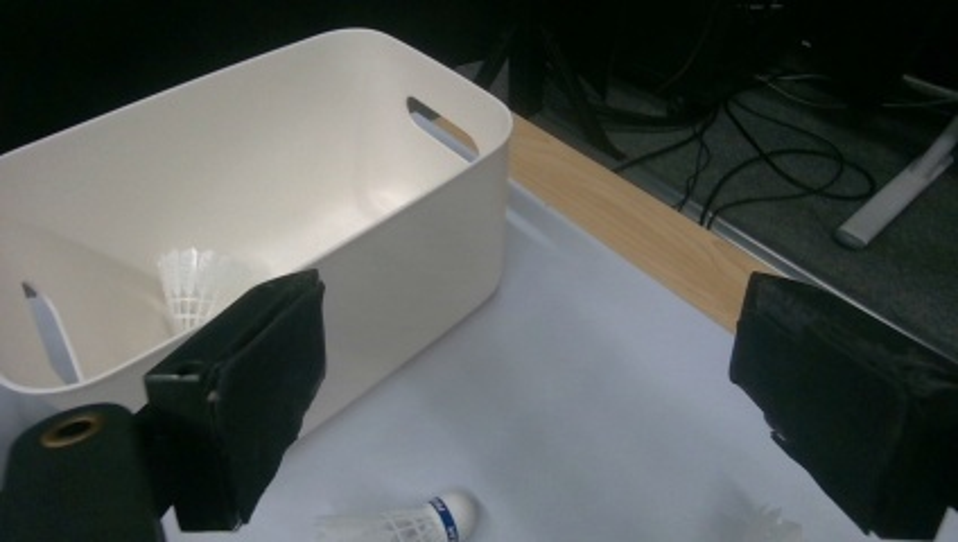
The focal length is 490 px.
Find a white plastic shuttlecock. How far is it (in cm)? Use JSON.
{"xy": [450, 511], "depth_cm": 25.7}
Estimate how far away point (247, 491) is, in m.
0.067
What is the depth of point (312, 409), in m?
0.285
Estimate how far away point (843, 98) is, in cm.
161.1
